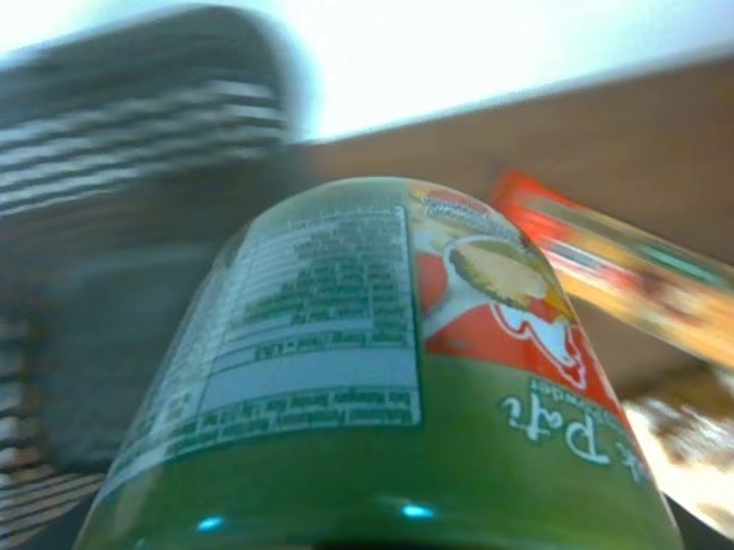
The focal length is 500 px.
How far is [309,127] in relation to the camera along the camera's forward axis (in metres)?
0.55

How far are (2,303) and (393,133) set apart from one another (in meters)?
0.45

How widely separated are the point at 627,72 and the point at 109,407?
0.63 m

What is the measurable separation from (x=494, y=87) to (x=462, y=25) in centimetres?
10.0

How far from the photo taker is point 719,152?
0.45 m

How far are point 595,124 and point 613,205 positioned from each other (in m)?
0.09

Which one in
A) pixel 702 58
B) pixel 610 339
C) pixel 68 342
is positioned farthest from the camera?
pixel 68 342

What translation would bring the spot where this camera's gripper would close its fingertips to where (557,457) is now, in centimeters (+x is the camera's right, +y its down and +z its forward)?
(2.1, -1.2, -3.4)

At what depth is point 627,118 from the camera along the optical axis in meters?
0.48

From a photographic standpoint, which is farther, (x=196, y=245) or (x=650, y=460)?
(x=196, y=245)

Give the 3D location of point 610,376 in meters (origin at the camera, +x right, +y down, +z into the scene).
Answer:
(0.215, 0.090, 0.430)

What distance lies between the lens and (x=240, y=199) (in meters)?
0.52

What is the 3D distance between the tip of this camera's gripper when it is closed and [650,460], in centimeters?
37.7

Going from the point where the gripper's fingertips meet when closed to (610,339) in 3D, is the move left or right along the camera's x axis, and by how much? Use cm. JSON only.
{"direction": "right", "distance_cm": 21.6}

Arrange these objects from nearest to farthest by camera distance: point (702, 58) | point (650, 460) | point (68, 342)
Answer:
point (650, 460) → point (702, 58) → point (68, 342)

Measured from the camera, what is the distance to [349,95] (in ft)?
1.63

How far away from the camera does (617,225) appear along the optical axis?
0.43m

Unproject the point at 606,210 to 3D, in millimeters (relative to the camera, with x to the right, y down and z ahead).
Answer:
(228, -62, 465)

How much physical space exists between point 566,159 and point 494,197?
0.262 ft

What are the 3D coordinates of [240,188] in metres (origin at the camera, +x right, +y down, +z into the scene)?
(-0.130, -0.089, 0.517)

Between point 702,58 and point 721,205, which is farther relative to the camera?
point 702,58

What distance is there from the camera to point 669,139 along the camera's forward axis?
467 millimetres

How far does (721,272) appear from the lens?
398 mm

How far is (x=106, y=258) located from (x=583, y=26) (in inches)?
21.02

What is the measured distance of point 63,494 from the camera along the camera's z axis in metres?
0.50

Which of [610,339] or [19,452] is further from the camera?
[19,452]

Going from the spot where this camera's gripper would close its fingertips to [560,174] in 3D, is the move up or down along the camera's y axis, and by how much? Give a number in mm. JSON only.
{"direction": "up", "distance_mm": 134}
